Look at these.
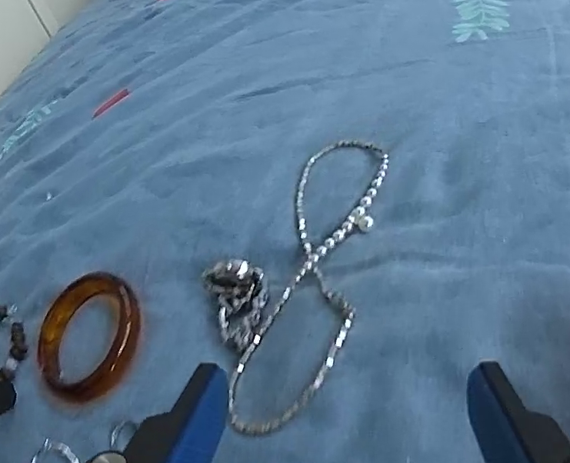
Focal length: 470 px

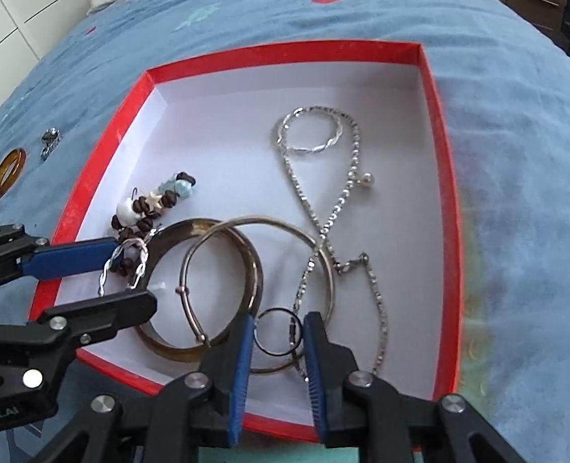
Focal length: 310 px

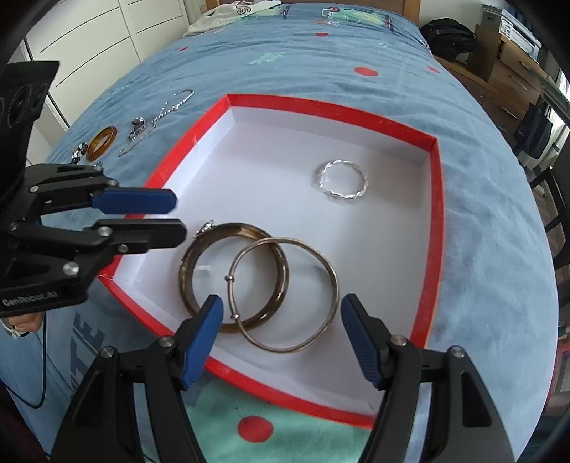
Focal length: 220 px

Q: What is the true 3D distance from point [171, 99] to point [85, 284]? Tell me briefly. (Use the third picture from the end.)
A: The estimated distance from point [85, 284] to point [171, 99] is 19.7 centimeters.
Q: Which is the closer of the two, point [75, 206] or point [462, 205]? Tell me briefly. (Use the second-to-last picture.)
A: Depth-wise, of point [75, 206] and point [462, 205], the nearer is point [462, 205].
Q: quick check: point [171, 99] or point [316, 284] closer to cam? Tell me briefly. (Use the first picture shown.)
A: Of point [171, 99] and point [316, 284], the one in front from the camera's view is point [316, 284].
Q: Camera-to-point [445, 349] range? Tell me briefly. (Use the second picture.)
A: The z-distance from the camera to point [445, 349] is 8.9 centimeters.
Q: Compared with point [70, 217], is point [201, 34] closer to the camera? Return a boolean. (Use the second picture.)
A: false
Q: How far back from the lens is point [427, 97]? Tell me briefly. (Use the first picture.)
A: Point [427, 97] lies at roughly 27.1 centimeters from the camera.
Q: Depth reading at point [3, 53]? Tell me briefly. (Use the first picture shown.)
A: Along the camera's viewing axis, point [3, 53] is 113.9 centimeters out.
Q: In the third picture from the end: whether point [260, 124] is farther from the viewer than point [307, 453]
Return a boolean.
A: true
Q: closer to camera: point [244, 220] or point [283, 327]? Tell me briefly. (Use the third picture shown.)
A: From the camera's viewpoint, the closer of point [244, 220] and point [283, 327] is point [283, 327].
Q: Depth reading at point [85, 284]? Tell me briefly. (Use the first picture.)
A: The z-distance from the camera to point [85, 284] is 26.4 centimeters.
